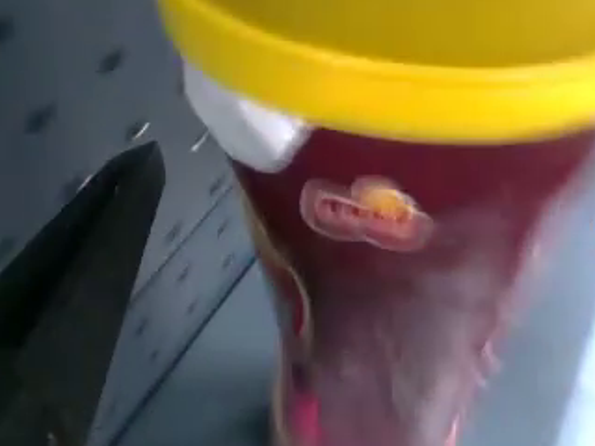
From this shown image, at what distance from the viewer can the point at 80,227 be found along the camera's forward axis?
100 millimetres

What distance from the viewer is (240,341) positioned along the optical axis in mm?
270

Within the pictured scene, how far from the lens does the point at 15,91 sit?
14.6 centimetres

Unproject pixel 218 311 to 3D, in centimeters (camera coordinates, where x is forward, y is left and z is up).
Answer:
(27.8, 3.4, -3.9)

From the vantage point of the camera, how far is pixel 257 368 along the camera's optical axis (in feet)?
0.862

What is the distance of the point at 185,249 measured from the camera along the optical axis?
23.5 centimetres

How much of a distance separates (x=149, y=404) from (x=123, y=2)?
0.158 meters

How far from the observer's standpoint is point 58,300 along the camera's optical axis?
3.48 inches

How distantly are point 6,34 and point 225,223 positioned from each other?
0.426 feet

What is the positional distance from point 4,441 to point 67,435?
1.8 centimetres

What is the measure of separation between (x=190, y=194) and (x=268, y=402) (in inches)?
3.60

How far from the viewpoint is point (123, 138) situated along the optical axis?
18.2 centimetres

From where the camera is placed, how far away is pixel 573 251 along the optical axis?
1.006 feet

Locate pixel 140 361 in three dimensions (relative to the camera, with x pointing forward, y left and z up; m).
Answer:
(0.238, 0.058, -0.052)

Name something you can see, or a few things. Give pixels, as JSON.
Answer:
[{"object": "back can", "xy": [406, 272]}]
